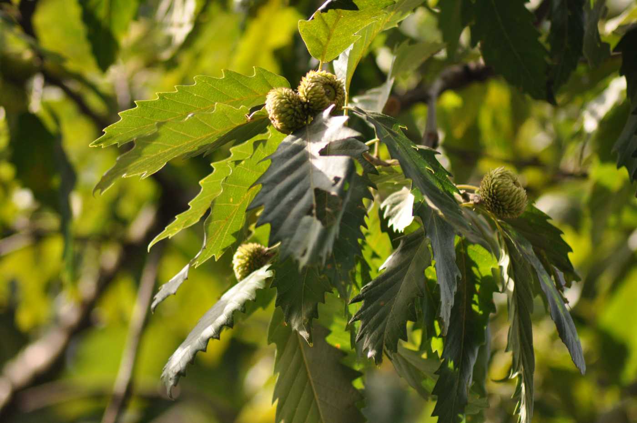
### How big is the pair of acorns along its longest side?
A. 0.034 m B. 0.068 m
A. 0.034 m

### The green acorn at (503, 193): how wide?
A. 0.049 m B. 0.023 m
B. 0.023 m

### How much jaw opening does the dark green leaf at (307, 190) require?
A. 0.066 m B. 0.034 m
B. 0.034 m

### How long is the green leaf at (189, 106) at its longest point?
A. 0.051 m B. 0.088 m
B. 0.088 m

